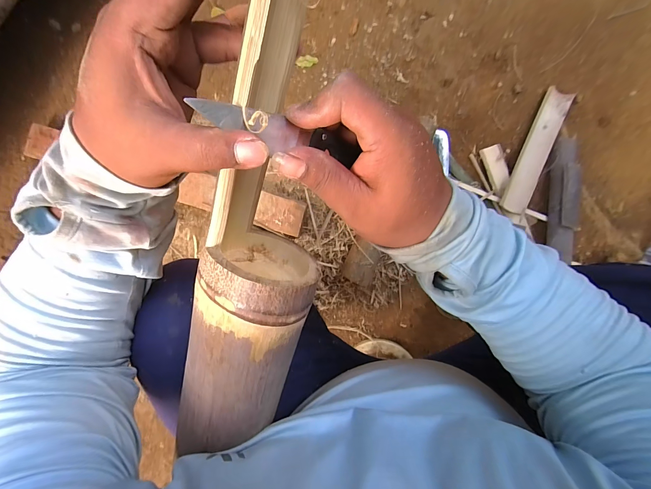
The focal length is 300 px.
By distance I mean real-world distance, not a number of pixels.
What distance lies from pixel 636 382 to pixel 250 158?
28.8 centimetres

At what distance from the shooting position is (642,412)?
193 millimetres

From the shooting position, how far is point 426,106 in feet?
2.533

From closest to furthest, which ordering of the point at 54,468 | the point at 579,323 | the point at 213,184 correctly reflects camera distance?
the point at 54,468 → the point at 579,323 → the point at 213,184

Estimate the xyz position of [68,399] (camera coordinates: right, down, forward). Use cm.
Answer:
(-18.4, 11.1, 21.8)

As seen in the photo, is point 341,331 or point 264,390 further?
point 341,331

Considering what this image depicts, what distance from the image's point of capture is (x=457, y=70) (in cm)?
77.6

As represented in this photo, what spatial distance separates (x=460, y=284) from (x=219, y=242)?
0.162 m

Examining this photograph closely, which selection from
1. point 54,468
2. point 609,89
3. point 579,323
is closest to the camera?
point 54,468

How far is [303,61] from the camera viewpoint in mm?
772

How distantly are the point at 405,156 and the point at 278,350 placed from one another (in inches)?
5.92

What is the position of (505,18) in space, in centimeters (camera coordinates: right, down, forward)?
(46.9, -58.6, 79.1)

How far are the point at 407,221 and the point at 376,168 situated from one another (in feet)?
0.126

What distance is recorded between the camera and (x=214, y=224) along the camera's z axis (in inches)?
7.41

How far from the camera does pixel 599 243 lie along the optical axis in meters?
0.785

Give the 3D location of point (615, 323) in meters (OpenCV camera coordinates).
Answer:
(0.212, 0.058, 0.222)

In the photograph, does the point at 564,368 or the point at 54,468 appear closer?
the point at 54,468

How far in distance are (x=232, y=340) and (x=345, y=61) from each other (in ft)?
2.555

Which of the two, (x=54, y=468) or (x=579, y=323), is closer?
(x=54, y=468)

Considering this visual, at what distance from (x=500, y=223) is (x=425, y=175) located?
0.286 feet

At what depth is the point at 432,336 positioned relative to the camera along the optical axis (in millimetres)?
743

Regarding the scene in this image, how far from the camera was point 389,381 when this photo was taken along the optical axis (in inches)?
12.43

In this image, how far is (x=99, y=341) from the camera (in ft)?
0.820
